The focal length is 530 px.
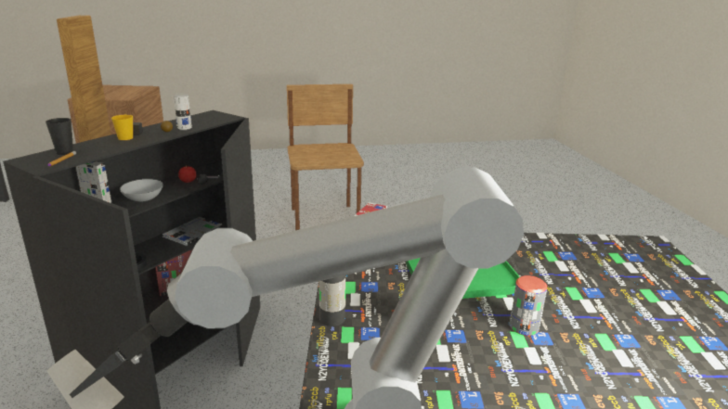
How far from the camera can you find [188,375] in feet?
7.01

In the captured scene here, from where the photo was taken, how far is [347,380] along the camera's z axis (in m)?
1.06

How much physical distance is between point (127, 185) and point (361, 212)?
3.258ft

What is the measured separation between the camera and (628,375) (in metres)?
1.10

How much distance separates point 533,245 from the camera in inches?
63.28

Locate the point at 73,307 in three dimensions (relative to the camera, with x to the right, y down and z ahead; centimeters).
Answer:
(-92.6, 32.9, 167.7)

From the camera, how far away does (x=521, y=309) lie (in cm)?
118.4

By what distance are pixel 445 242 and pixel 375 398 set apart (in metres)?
0.29

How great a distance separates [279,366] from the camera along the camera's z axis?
7.215ft

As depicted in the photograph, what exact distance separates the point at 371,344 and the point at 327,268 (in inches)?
8.73

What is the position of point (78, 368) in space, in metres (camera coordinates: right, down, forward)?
(-0.458, 0.264, 0.846)

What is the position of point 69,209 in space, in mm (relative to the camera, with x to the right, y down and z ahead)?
(-833, 13, 1480)

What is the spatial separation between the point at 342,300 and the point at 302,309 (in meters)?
1.42

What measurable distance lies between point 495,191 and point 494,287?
2.316 ft

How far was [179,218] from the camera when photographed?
229.0 centimetres

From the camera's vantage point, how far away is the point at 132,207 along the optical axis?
1.91m

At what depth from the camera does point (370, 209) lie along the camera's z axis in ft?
5.24

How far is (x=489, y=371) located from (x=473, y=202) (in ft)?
1.76
